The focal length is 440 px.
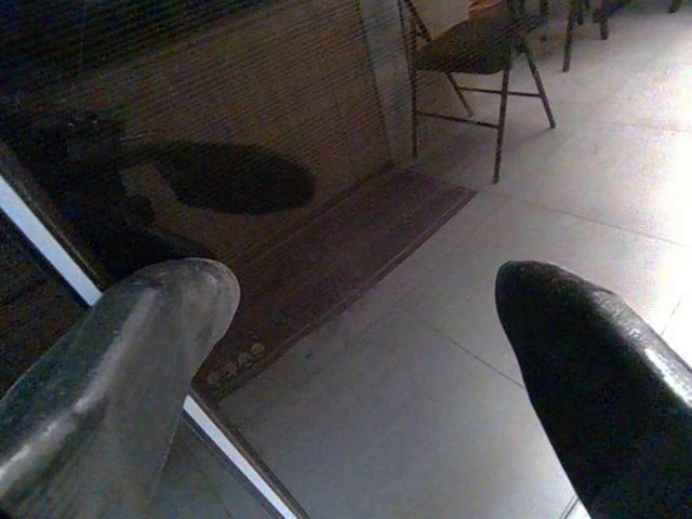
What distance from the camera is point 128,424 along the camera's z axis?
61mm

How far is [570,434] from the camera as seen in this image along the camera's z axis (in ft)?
0.244

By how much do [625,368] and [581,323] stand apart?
0.010 metres

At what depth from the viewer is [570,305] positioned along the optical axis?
3.00 inches

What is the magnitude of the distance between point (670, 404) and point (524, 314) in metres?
0.030

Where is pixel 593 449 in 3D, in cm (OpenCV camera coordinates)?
(4.0, 3.2, 7.0)

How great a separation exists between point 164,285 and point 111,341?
0.015 meters

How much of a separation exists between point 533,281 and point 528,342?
12 mm

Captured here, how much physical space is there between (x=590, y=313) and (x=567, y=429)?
2.1 cm

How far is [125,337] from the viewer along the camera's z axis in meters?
0.062

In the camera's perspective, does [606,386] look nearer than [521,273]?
Yes

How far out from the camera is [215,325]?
0.311ft

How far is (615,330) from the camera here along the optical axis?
0.067 metres

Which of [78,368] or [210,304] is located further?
[210,304]

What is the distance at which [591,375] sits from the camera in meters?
0.069

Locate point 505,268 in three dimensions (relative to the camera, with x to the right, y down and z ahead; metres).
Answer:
(0.036, 0.003, 0.099)

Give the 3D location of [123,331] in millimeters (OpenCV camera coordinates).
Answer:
(-32, 11, 62)

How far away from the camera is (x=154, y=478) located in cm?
7.0

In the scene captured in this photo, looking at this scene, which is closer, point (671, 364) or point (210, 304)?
point (671, 364)

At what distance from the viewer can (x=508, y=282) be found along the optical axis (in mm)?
93

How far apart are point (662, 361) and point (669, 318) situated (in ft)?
3.934
